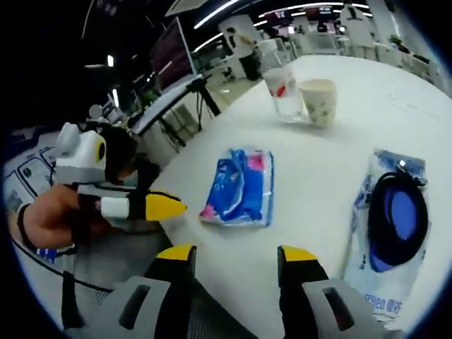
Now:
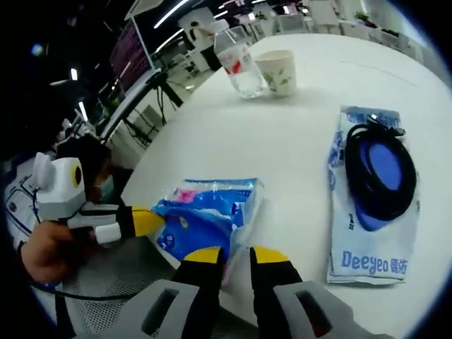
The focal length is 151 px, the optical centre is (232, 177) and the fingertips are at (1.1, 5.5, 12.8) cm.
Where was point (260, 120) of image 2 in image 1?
[297, 149]
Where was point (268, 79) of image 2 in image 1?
[310, 108]
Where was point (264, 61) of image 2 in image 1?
[308, 90]
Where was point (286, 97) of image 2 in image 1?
[324, 128]
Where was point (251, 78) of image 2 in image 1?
[293, 103]
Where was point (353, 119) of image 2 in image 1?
[383, 163]
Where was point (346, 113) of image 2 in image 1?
[378, 156]
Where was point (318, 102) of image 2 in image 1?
[353, 139]
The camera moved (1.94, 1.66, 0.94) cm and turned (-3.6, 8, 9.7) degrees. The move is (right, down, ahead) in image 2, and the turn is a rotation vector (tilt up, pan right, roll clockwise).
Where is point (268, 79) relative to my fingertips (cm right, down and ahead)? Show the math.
In image 1: (310, 108)
Lens distortion: too large to triangulate
Depth by eye ≈ 21.6 cm
Right of the camera ≈ 6.2 cm
Down from the camera ≈ -17.0 cm
From the fingertips = (right, down, depth) - fingertips = (6.2, -17.0, 21.6) - (1.1, 5.5, 12.8) = (5.1, -22.5, 8.8) cm
If I closed now, would that point be between the fingertips? no
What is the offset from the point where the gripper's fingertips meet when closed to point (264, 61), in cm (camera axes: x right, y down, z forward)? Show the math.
In image 1: (308, 90)
Lens distortion: too large to triangulate
Depth by eye ≈ 18.2 cm
Right of the camera ≈ 5.0 cm
Down from the camera ≈ -18.5 cm
From the fingertips = (right, down, depth) - fingertips = (5.0, -18.5, 18.2) - (1.1, 5.5, 12.8) = (3.9, -24.0, 5.4) cm
If I closed now, would that point be between the fingertips? no
